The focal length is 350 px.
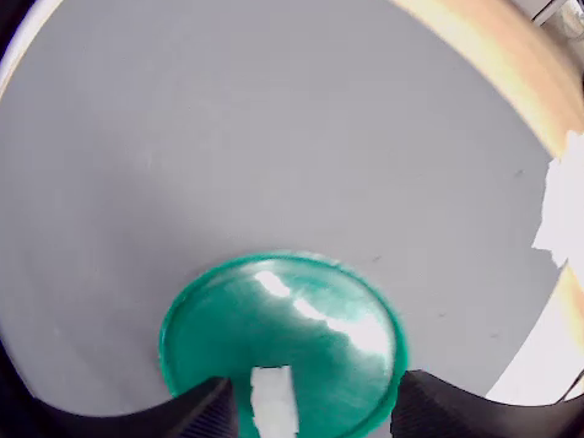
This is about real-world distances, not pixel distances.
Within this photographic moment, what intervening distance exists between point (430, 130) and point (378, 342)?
0.08 m

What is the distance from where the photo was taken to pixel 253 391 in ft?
0.34

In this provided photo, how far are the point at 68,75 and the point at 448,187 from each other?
0.18 metres

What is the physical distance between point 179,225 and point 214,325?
0.04 m

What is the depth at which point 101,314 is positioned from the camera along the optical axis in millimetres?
107

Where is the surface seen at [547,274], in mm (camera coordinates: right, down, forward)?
(117, 29, 112)

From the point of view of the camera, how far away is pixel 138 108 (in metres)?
0.11

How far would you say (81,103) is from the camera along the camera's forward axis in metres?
0.11

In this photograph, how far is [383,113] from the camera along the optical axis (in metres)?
0.11

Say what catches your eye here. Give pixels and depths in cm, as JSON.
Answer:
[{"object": "white terminal", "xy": [274, 406], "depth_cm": 10.4}, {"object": "green lid", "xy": [320, 325], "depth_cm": 10.6}]

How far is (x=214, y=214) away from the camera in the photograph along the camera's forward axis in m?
0.11

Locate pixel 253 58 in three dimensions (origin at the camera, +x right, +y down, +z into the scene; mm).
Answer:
(-15, -58, 114)

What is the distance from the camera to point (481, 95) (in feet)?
0.38

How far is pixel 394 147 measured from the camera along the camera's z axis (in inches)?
4.46

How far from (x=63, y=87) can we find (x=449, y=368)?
0.22 m
